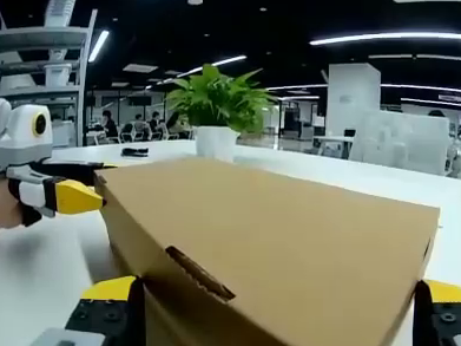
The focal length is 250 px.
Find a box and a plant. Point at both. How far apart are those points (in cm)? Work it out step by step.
Box: at (285, 237), depth ≈ 11.6 cm
Plant: at (218, 108), depth ≈ 73.7 cm
Gap in the image plane ≈ 27.7 cm
Depth gap = 73.7 - 11.6 = 62.1 cm
Straight-line distance = sqrt(gap in the image plane^2 + depth gap^2) = sqrt(27.7^2 + 62.1^2) = 68.0 cm
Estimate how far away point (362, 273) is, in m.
0.09
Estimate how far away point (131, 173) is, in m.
0.22
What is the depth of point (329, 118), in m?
5.19
